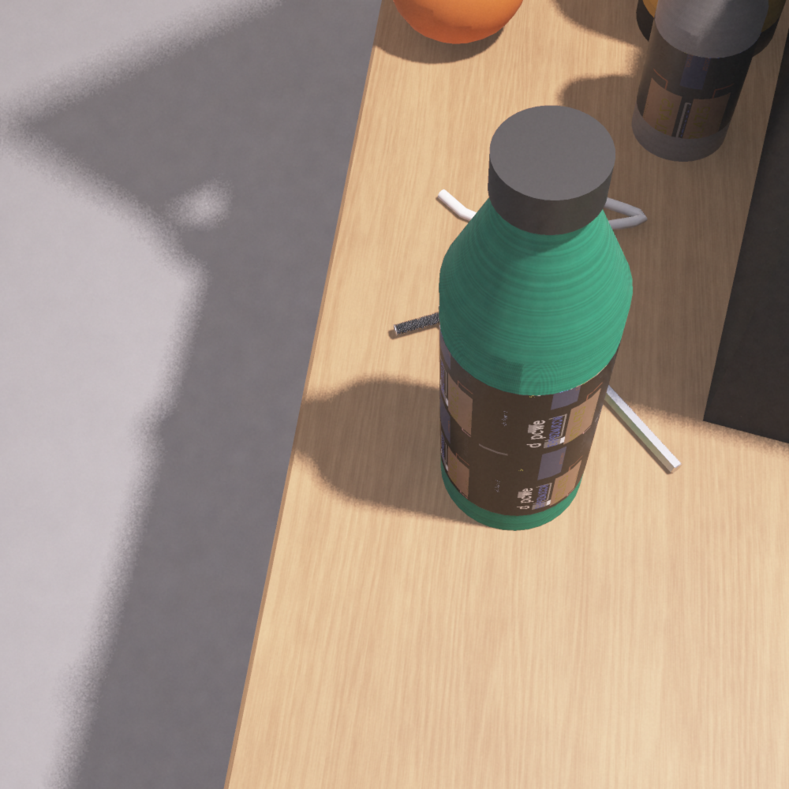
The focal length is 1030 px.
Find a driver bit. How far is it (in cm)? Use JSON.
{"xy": [642, 431], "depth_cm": 39.9}
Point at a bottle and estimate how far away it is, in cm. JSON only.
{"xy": [530, 321], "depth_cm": 27.1}
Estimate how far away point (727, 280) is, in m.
0.44
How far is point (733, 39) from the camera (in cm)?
40.9
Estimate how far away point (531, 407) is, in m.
0.30
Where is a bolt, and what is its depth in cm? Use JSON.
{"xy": [416, 323], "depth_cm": 42.6}
